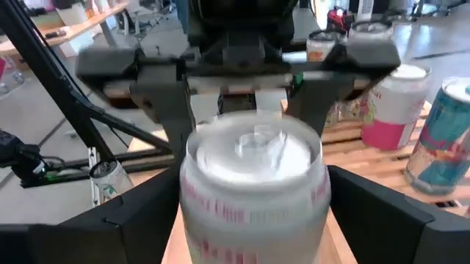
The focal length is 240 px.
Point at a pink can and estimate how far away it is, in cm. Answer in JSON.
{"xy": [397, 96], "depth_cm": 29.7}
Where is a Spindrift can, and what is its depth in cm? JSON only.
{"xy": [255, 178], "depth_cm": 8.5}
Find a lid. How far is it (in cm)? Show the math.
Location: (255, 149)
Edges: (188, 150), (320, 150)
Span in the image = 320 − 188 = 132 px
Actual span ≈ 5.5 cm
Distance = focal length × actual span / span in the image = 240 × 5.5 / 132 = 10.0 cm
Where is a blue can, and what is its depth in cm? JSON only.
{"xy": [438, 165], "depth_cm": 26.3}
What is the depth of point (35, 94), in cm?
366.4
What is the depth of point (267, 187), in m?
0.082
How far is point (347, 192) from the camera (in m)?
0.088
